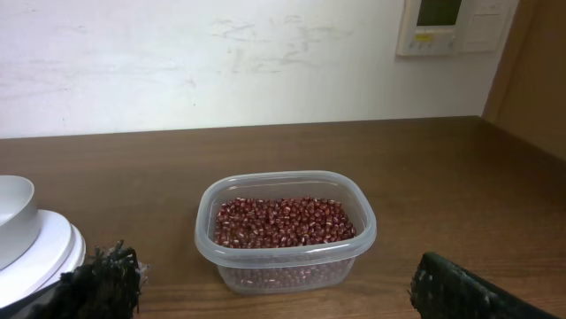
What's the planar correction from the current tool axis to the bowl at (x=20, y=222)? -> Move 23 centimetres to the left and 9 centimetres down.
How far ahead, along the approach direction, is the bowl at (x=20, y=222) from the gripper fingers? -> Around 13 centimetres forward.
